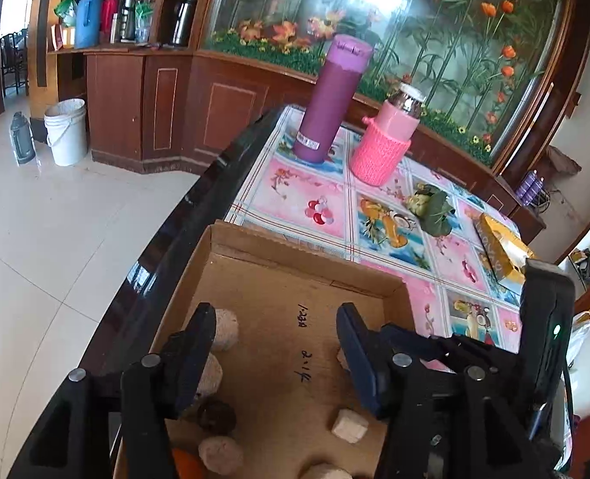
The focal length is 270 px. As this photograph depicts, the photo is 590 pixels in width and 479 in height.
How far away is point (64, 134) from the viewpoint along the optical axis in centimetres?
102.9

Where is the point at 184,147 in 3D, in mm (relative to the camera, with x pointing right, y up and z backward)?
(-634, 534, -1379)

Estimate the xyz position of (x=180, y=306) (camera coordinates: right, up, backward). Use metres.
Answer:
(-0.087, -0.051, -0.184)

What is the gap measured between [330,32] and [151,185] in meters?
1.236

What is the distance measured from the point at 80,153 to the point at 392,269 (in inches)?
72.42

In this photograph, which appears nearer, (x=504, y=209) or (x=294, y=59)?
(x=294, y=59)

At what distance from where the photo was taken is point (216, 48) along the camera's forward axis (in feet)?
3.362

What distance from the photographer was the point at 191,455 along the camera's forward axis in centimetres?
11.9

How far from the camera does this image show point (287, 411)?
172 mm

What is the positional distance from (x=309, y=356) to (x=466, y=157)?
1497 mm

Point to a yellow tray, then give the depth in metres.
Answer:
(502, 250), 0.411 metres

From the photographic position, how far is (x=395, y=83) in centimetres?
111.0

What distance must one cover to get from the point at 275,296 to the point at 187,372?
0.167 metres

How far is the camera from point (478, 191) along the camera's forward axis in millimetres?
1348

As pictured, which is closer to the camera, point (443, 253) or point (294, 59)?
point (443, 253)

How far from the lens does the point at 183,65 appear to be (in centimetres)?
101.6

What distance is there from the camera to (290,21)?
917 mm

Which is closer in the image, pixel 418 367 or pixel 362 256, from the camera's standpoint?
pixel 418 367
